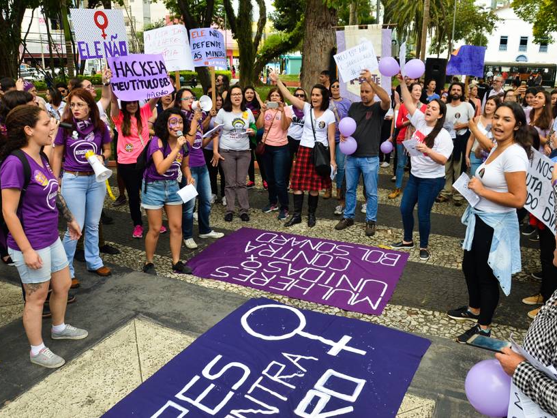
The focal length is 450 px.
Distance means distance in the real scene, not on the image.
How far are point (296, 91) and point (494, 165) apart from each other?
407 centimetres

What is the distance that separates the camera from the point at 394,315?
13.2 feet

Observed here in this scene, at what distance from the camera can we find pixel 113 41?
20.3 ft

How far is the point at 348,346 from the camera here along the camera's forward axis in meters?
3.48

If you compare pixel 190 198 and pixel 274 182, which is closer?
pixel 190 198

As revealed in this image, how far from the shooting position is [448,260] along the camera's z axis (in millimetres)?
5229

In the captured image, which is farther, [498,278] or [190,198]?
[190,198]

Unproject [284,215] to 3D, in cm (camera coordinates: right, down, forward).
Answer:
(9, 10, 667)

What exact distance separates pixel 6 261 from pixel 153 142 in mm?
2280

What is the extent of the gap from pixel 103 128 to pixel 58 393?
2.50 meters

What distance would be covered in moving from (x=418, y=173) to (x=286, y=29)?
91.7 feet

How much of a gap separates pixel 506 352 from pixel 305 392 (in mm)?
1536

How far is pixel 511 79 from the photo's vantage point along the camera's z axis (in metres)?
41.0

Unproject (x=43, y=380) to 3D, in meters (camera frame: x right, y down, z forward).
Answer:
(-1.62, 1.18, 3.15)

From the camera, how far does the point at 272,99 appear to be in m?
6.77

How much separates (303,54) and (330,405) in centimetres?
884

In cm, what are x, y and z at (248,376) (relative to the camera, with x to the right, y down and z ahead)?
(-21, 116, 314)

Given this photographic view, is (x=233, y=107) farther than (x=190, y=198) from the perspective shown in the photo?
Yes

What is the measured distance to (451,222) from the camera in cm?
654

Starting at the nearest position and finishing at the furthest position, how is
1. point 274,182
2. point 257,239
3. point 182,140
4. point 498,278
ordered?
point 498,278 < point 182,140 < point 257,239 < point 274,182

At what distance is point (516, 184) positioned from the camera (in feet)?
10.7

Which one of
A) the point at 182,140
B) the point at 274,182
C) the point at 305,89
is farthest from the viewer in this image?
the point at 305,89

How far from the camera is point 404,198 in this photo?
5250 mm
